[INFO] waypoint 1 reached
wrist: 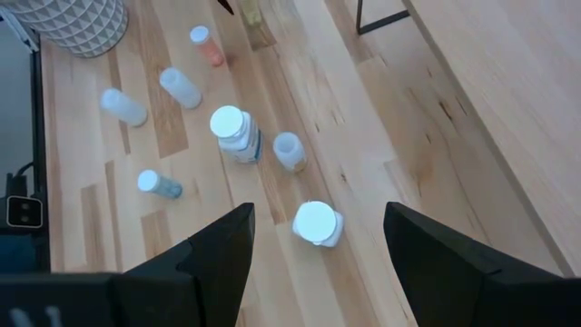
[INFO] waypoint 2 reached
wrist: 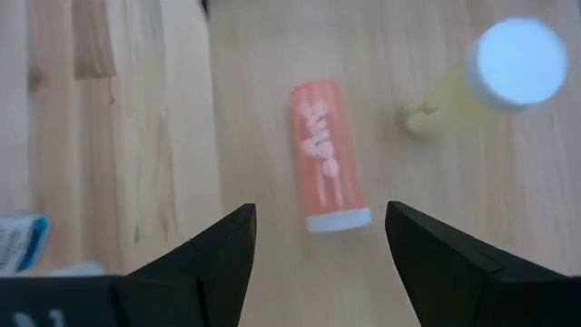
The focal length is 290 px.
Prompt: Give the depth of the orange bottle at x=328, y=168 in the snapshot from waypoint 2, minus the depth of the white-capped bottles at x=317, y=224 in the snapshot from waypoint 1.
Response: -14.3 cm.

